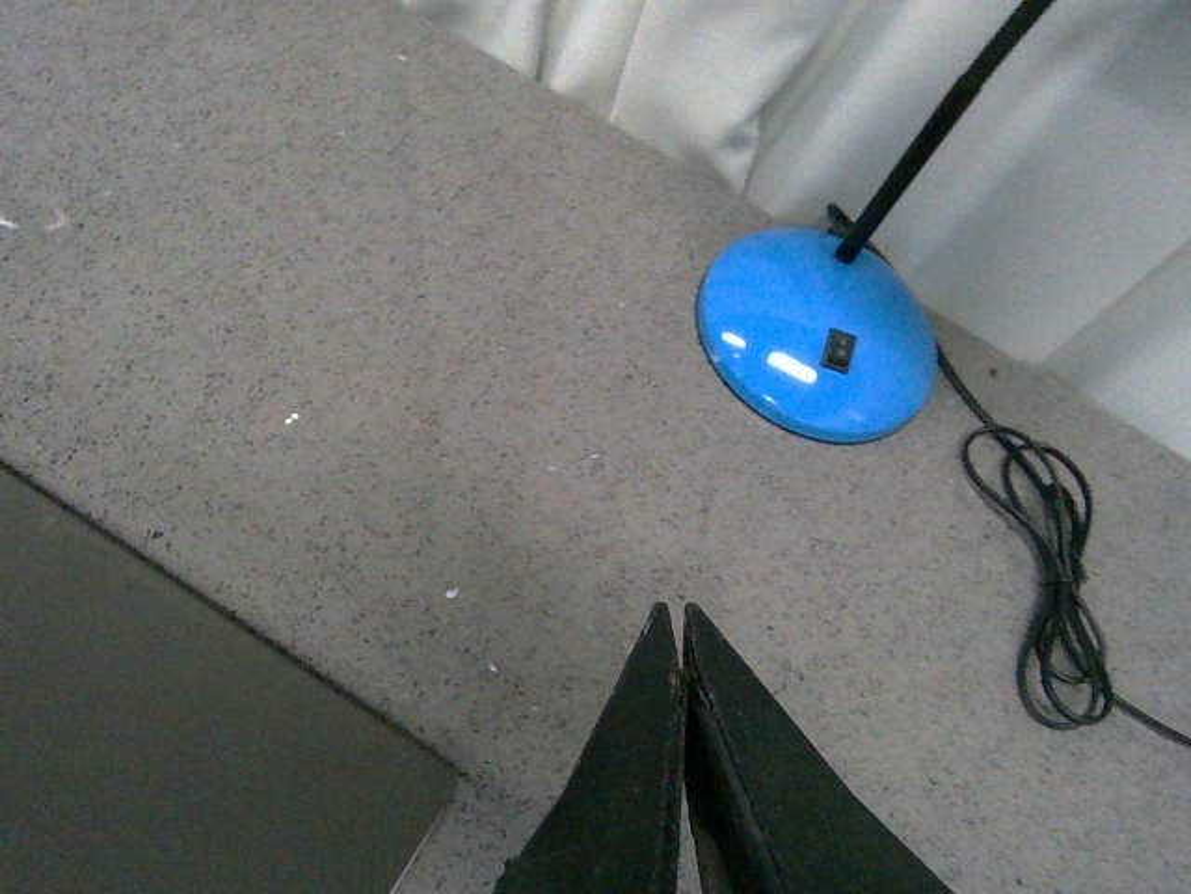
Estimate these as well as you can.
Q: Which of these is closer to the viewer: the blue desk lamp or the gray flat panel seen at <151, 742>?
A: gray flat panel
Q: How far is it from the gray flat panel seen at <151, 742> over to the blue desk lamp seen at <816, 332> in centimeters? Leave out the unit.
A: 33.4
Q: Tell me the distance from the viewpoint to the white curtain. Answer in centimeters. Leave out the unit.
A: 37.6
